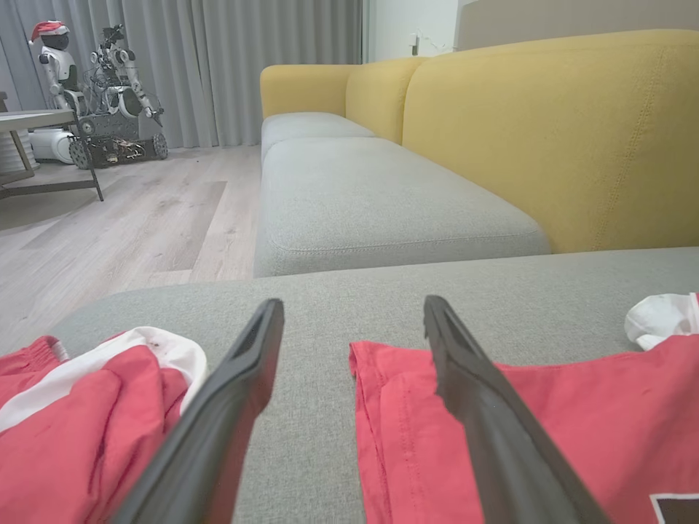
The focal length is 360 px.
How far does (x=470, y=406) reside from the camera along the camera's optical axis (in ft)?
0.244

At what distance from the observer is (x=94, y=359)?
0.734 ft

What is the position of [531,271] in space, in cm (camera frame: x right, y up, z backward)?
(22.6, -1.2, -43.7)

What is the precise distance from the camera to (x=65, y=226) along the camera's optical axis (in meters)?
1.594

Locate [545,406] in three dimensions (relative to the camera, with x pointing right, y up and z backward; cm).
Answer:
(12.5, -9.2, -22.0)

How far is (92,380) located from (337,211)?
52.4 cm

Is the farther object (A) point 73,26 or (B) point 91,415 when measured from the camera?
(A) point 73,26

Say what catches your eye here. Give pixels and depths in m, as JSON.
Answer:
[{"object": "hem", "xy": [395, 394], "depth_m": 0.231}]

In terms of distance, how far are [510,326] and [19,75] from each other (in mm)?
4252

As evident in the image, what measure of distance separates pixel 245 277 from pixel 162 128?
248.9 cm

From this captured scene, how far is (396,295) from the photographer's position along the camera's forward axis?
0.385 m

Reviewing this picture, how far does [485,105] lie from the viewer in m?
0.956

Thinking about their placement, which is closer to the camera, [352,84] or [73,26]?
[352,84]

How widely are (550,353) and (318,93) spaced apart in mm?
2751

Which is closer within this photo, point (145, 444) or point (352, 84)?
point (145, 444)

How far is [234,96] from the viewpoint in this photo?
10.996 ft

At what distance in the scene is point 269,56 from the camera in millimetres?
3272

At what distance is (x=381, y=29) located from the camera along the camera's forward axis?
2.699m
